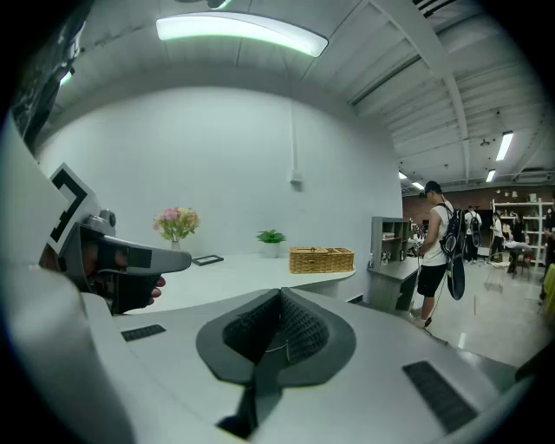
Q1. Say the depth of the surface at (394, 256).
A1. roughly 140 cm

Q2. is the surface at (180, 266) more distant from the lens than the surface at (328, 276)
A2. no

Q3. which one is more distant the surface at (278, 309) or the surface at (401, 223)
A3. the surface at (401, 223)

